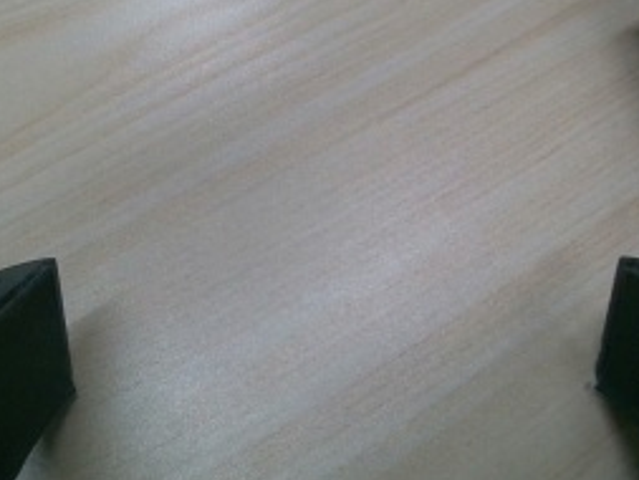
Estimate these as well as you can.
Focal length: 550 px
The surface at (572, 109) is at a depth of 5.2 inches.
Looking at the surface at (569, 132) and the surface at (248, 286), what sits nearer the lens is the surface at (248, 286).
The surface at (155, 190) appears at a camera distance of 4.5 inches.
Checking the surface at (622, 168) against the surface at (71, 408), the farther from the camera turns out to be the surface at (622, 168).
